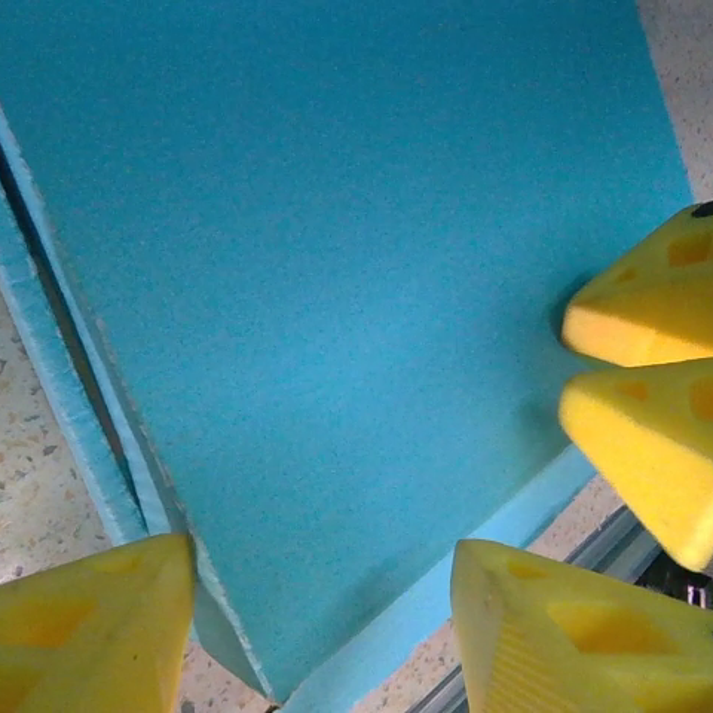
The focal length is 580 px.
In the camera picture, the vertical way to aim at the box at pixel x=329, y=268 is up.
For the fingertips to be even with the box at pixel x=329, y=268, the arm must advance 0.036m.
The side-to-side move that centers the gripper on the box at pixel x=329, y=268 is 0.001m to the right.
